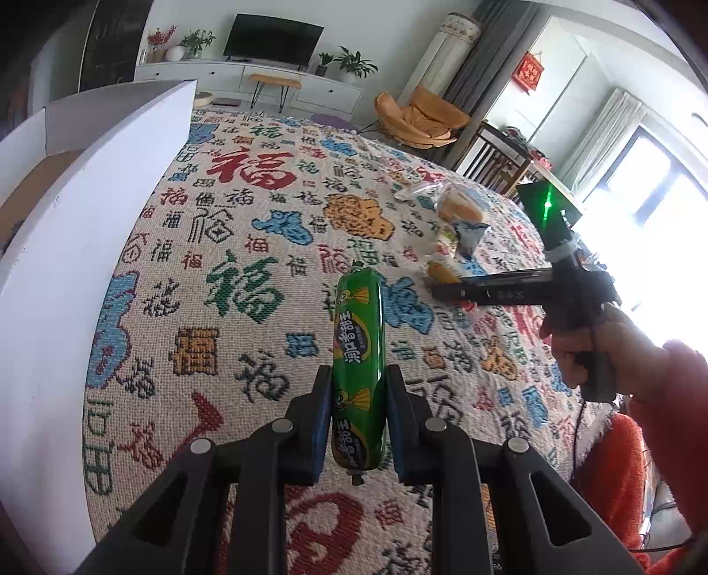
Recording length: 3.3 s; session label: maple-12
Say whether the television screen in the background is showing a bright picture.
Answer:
No, the television screen is dark.
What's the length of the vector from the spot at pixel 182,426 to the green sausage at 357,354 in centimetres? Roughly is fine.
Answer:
around 12cm
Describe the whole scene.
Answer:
A black gripper holds a green wrapped item above a surface covered with a patterned cloth bearing colourful Chinese characters. On the right, a hand in a red sleeve holds another black gripper device, and a white box stands on the left. A TV on a white cabinet, plants and a tan chair are visible in the background.
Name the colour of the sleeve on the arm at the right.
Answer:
Red
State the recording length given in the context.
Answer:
The recording length is 3.3 s.
